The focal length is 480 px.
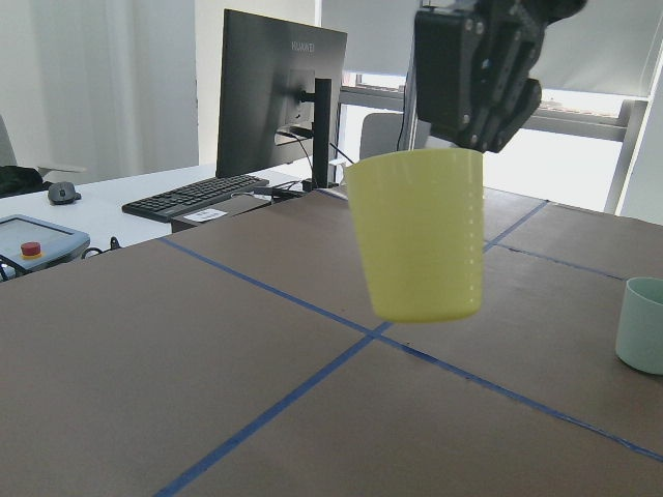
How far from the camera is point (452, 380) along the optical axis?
47.5 centimetres

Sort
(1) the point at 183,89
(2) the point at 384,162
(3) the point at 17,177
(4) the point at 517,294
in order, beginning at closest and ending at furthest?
(2) the point at 384,162 < (4) the point at 517,294 < (3) the point at 17,177 < (1) the point at 183,89

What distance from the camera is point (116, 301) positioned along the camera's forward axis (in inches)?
22.20

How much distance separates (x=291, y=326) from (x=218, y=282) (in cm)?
14.3

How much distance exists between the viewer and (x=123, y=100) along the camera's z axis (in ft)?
7.176

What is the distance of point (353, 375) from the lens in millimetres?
470

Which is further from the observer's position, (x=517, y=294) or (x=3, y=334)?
(x=517, y=294)

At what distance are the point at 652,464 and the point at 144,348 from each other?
46.6 centimetres

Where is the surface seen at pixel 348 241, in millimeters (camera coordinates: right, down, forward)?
(28, -14, 799)

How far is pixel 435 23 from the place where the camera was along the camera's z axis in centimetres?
26.4

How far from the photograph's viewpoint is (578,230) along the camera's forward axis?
0.943 meters

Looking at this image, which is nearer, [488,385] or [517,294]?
[488,385]

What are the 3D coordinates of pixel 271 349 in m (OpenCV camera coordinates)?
(-0.062, 0.103, 0.500)

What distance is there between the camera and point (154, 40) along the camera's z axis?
2.108m

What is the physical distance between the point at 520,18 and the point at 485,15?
23mm

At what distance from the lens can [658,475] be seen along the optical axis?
0.378 metres

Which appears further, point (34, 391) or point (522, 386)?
point (522, 386)

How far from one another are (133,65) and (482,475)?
90.47 inches

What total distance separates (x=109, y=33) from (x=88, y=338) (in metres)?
2.049

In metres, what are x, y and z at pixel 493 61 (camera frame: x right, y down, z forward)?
(0.097, -0.113, 0.287)

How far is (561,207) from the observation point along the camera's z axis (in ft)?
3.586

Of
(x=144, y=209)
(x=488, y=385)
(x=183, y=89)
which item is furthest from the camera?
(x=183, y=89)

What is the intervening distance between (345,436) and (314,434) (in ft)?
0.084
